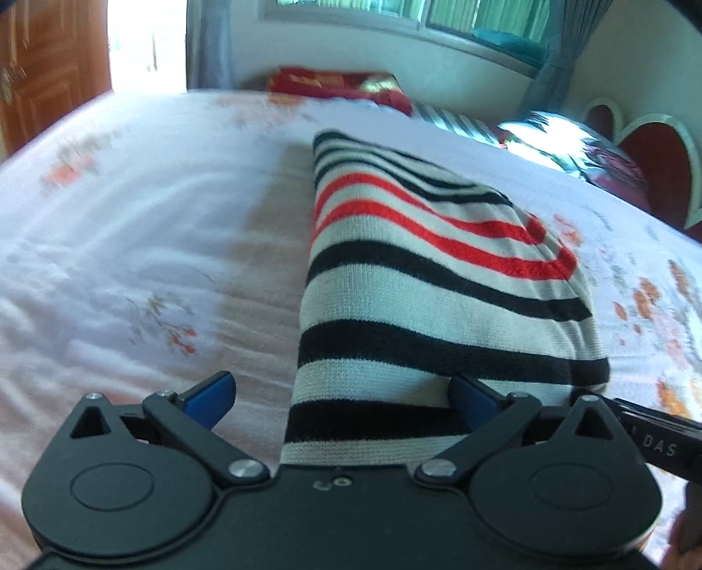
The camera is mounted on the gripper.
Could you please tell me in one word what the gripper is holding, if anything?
Nothing
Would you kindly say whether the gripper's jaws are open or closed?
The gripper's jaws are open.
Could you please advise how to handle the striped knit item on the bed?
Grasp it gently through its layers so that it stays neatly folded and the knit does not stretch.
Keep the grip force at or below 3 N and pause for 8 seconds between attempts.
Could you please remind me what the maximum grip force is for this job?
The maximum grip force is 3 N.
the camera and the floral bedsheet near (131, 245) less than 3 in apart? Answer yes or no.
no
